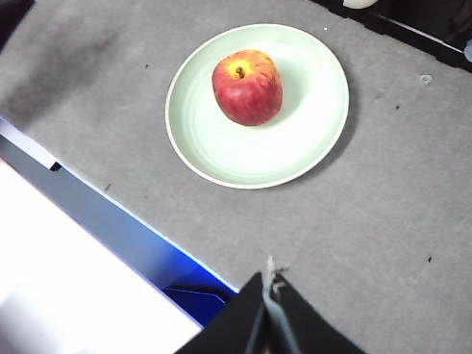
<question>Can you tell me whether the green plate located at (235, 155) or the apple is smaller in real life?</question>
<answer>apple</answer>
<question>vertically in the picture, does the apple go down or up to reach the green plate located at (235, 155)?</question>
<answer>down</answer>
